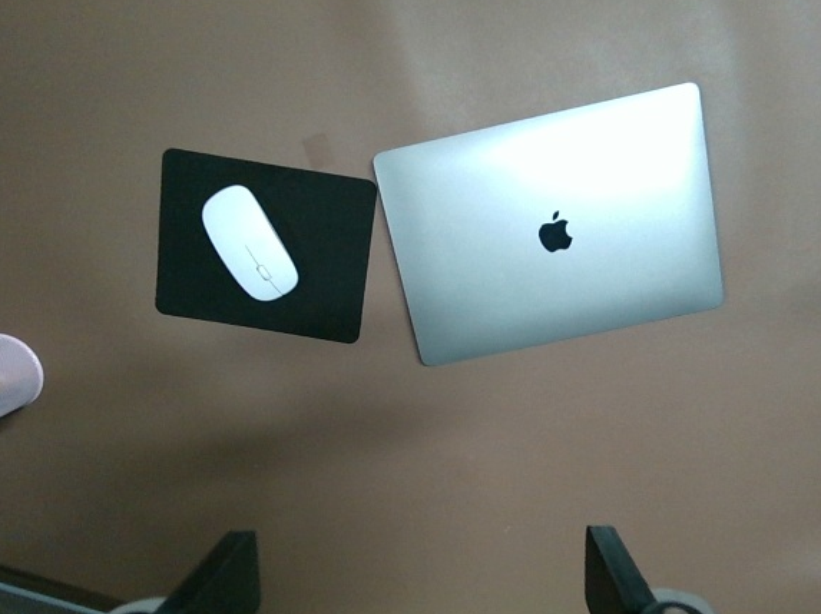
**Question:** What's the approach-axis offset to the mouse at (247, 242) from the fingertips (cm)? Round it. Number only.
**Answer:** 36

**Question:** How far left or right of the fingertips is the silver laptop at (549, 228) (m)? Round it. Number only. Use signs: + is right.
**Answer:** +0.09

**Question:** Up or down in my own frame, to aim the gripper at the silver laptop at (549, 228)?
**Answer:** up

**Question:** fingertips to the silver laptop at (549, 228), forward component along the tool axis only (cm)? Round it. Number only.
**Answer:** 37

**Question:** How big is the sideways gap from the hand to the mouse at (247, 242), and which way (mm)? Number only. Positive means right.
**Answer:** -189

